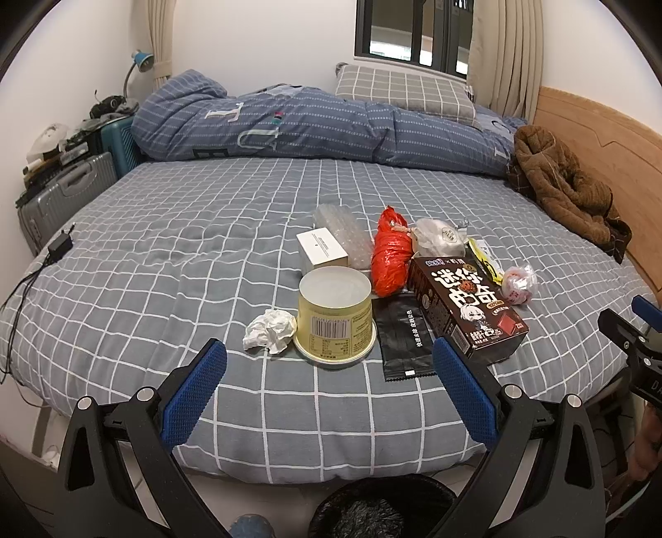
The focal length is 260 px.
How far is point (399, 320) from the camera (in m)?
0.276
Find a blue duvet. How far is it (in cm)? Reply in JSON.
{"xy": [189, 118], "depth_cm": 75.8}
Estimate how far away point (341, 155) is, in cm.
80.7
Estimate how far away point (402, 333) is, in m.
0.261
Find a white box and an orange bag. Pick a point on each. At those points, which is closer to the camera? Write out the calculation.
White box: at (320, 249), depth ≈ 28.1 cm
Orange bag: at (392, 255), depth ≈ 30.9 cm
Compare the depths: 28.1 < 30.9
Answer: white box
